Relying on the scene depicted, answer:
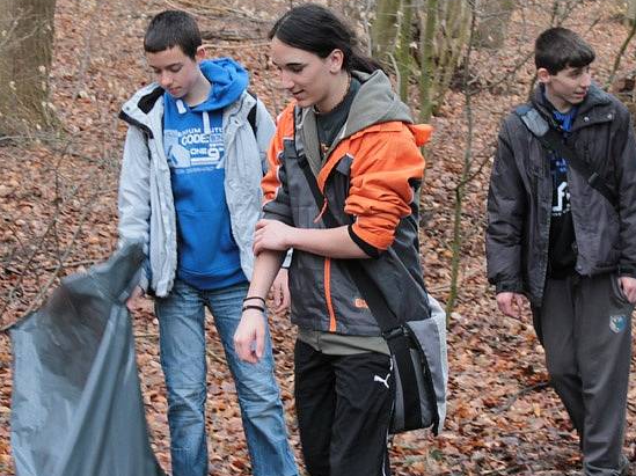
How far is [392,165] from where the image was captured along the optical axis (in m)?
3.44

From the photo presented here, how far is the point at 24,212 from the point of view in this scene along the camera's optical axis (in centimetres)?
988

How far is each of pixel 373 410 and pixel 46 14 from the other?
9.25m

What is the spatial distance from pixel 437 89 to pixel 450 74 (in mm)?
429

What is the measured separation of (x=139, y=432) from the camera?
4199 millimetres

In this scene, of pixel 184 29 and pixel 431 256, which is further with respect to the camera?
pixel 431 256

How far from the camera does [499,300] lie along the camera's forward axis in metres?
4.88

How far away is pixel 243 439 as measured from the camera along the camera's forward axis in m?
6.52

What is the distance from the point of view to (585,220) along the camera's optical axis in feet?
15.5

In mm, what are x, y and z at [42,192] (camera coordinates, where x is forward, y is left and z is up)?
(10246, 2470, 404)

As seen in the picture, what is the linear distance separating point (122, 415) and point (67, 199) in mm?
4239

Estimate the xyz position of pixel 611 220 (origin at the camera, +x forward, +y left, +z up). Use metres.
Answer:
(4.74, -1.24, 0.07)

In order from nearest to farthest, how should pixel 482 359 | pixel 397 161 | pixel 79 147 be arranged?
1. pixel 397 161
2. pixel 482 359
3. pixel 79 147

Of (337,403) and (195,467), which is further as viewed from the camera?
(195,467)

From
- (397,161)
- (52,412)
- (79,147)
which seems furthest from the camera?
(79,147)

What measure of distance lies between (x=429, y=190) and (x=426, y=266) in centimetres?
165

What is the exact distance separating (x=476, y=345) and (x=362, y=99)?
553cm

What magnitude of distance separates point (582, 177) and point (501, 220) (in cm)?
39

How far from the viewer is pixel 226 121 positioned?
14.7ft

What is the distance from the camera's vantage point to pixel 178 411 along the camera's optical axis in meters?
4.54

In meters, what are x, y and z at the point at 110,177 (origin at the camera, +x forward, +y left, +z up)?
(8.94, 1.63, 0.47)

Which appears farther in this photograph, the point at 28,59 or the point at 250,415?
the point at 28,59

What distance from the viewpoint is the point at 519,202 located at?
4.88 m
